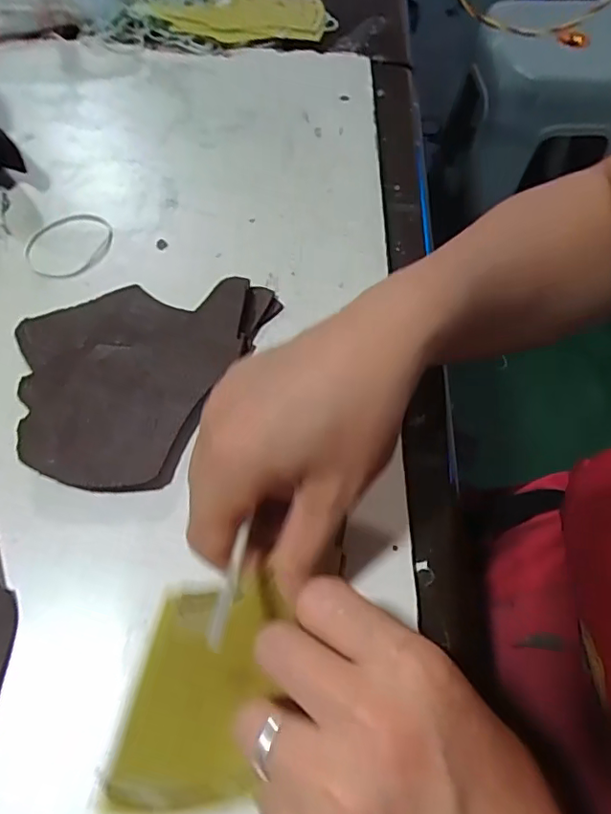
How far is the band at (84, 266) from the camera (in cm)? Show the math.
Endpoints: (31, 270), (111, 226)
Actual span: about 6.1 cm
Apparent span = sqrt((111 - 31)^2 + (270 - 226)^2) = 91 px
Focal length: about 550 px
Depth = focal length * actual span / apparent span = 550 * 6.1 / 91 = 36.9 cm
